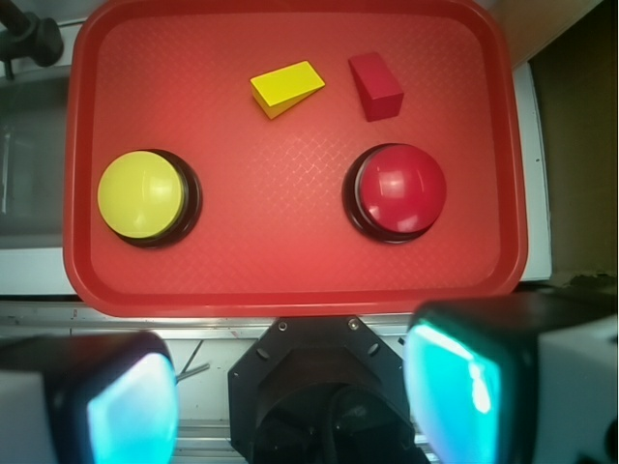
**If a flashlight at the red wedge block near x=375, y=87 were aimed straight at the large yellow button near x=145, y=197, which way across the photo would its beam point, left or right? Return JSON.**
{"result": "left"}

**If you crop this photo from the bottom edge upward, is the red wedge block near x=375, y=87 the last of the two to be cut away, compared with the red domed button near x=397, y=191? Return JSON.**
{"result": "yes"}

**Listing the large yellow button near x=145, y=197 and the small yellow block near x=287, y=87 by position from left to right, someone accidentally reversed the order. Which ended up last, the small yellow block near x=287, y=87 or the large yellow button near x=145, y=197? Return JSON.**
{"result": "the large yellow button"}

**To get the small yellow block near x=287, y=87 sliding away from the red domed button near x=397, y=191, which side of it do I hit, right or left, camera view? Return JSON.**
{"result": "right"}

